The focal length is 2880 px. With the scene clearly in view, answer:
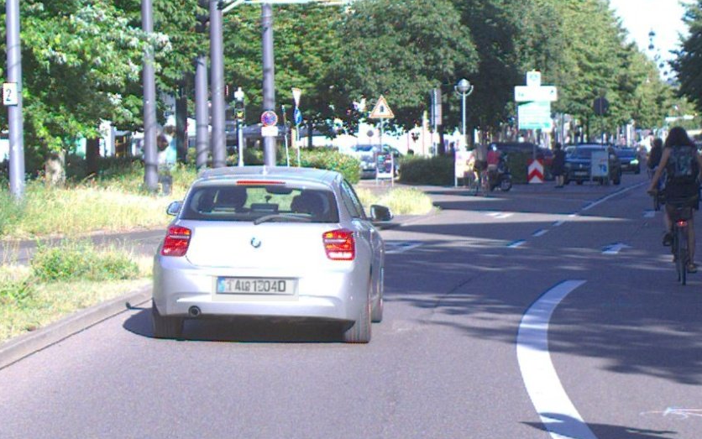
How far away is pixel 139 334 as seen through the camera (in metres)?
23.8

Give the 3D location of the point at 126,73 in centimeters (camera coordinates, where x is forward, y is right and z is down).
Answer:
(5813, -455, -294)

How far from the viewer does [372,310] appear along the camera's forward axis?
22.3m

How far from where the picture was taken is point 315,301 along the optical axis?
22.1 metres

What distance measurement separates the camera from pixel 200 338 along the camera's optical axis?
23027 mm

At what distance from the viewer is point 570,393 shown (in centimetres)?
1911

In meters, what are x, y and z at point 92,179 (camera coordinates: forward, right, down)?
(61.83, -5.57, -0.87)

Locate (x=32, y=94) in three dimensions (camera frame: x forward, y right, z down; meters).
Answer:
(52.10, -5.79, -2.26)

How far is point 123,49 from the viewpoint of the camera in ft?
178

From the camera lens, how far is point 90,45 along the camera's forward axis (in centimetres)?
5477

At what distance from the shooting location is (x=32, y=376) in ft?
64.2

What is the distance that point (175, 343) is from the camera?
22.9m

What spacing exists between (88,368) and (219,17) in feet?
152
